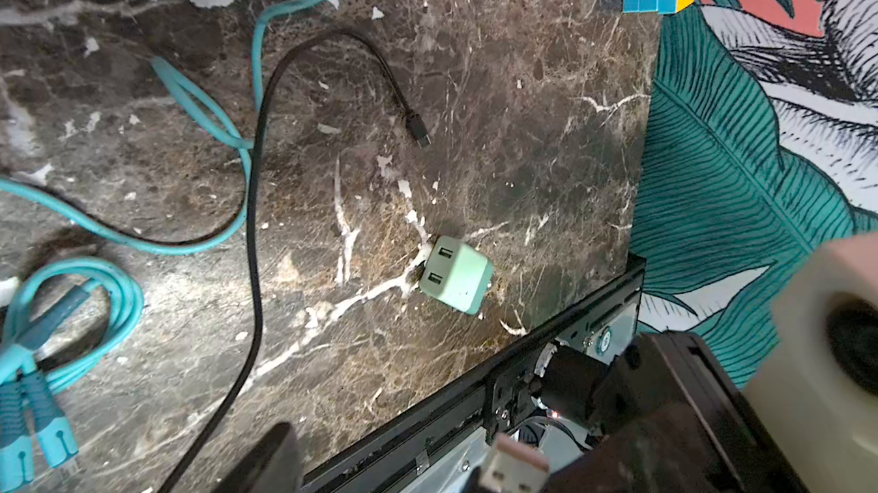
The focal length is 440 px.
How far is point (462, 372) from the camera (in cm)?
36.7
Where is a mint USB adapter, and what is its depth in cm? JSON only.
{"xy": [454, 282], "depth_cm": 29.6}
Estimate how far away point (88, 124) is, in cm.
15.9
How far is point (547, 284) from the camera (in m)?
0.456
